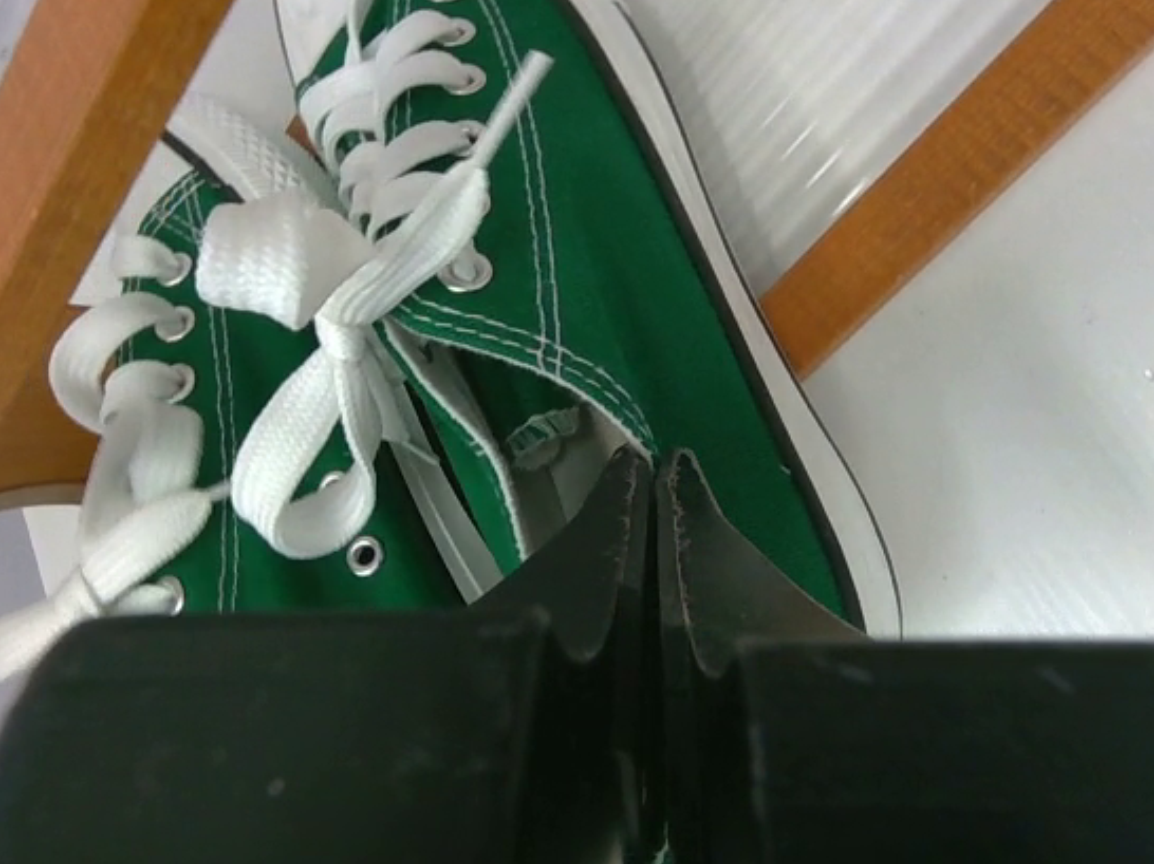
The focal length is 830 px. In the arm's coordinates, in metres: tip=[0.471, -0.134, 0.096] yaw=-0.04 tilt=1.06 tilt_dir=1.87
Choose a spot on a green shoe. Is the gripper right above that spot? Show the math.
Green shoe: pixel (597, 260)
Going straight down, the gripper lands at: (802, 465)
Offset right in the picture ~ -0.015 m
Offset up in the picture ~ 0.040 m
Picture right, in the arm's axes = (cos(yaw), sin(yaw)) = (cos(-0.04), sin(-0.04)) = (0.999, -0.040)
Picture up, in the arm's axes = (-sin(yaw), cos(yaw)) = (0.040, 0.999)
Move = offset right * picture right + offset up * picture up = -0.015 * (0.999, -0.040) + 0.040 * (0.040, 0.999) = (-0.013, 0.041) m
Goal = tip + move = (0.471, -0.134) + (-0.013, 0.041) = (0.458, -0.093) m
Distance to move = sqrt((-0.013)**2 + 0.041**2) = 0.043 m
Lined up (within 0.02 m)? 0.043 >= 0.02, so no
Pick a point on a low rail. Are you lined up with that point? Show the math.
Low rail: pixel (977, 134)
Going straight down, the gripper lands at: (802, 465)
Offset right in the picture ~ 0.048 m
Offset up in the picture ~ 0.070 m
Picture right, in the arm's axes = (cos(yaw), sin(yaw)) = (cos(-0.04), sin(-0.04)) = (0.999, -0.040)
Picture up, in the arm's axes = (-sin(yaw), cos(yaw)) = (0.040, 0.999)
Move = offset right * picture right + offset up * picture up = 0.048 * (0.999, -0.040) + 0.070 * (0.040, 0.999) = (0.051, 0.068) m
Goal = tip + move = (0.471, -0.134) + (0.051, 0.068) = (0.522, -0.066) m
Distance to move = sqrt(0.051**2 + 0.068**2) = 0.085 m
Lined up (within 0.02 m)? 0.085 >= 0.02, so no
